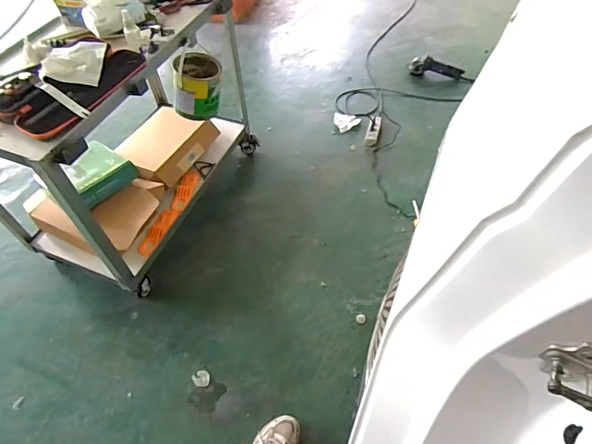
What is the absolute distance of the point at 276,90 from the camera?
2.207 m

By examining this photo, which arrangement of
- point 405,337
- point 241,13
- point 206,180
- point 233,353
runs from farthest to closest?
point 241,13, point 206,180, point 233,353, point 405,337

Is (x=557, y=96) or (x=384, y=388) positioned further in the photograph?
(x=557, y=96)

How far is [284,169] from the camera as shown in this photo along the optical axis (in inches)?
71.76

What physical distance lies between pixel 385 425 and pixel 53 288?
1.337m

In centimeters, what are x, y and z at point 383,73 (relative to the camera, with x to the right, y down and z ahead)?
(48.8, -83.5, 227.7)

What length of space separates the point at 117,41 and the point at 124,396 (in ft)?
3.596

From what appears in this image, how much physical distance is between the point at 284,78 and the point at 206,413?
1777mm

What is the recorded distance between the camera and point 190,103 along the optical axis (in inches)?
51.13

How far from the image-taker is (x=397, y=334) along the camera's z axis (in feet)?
1.768

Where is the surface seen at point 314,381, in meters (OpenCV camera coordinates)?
(0.057, 0.502, 1.256)

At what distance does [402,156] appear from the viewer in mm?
1918

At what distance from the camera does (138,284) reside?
53.23 inches

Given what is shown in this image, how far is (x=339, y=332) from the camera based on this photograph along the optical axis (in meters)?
1.341

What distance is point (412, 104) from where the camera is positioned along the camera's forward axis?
2.013 meters

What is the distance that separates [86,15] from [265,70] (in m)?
1.287

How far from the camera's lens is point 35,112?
3.057 ft

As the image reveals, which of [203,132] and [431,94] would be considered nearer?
[203,132]

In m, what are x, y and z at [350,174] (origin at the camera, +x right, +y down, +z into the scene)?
(0.240, -0.211, 1.794)

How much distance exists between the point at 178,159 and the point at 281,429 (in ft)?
3.438

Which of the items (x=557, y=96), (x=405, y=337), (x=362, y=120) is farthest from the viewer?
(x=362, y=120)

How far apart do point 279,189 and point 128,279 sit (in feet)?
2.455

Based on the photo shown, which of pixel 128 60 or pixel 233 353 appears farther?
pixel 233 353
